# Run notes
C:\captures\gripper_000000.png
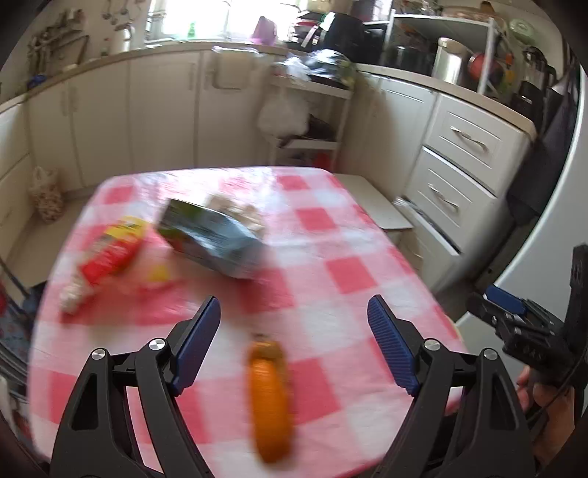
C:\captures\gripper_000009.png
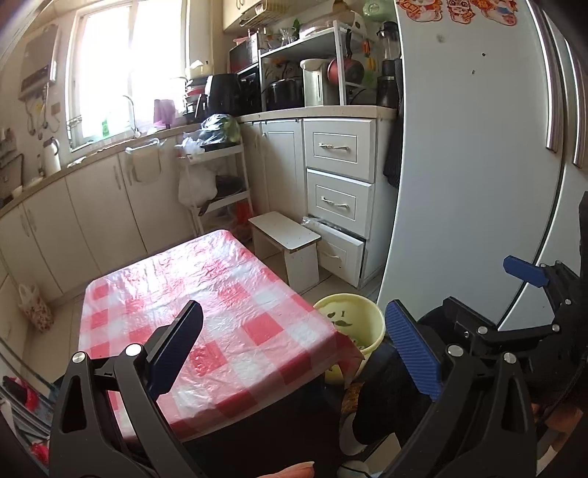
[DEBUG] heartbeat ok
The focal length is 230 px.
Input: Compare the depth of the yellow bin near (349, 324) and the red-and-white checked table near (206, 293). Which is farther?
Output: yellow bin
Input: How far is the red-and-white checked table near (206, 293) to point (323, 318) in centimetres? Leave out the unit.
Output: 25.0
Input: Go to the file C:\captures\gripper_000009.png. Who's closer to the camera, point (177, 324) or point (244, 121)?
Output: point (177, 324)
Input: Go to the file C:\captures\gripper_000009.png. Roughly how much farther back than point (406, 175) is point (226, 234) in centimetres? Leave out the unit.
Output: 18.9
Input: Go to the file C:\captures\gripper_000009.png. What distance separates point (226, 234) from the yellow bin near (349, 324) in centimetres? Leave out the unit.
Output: 49.1
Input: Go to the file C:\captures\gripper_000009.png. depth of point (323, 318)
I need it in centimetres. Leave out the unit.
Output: 37.8
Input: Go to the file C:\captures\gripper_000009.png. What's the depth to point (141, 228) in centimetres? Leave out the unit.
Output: 115.0
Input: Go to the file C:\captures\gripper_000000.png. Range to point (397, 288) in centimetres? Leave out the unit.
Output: 26.1
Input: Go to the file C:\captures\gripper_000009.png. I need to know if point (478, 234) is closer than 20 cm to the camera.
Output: Nope.
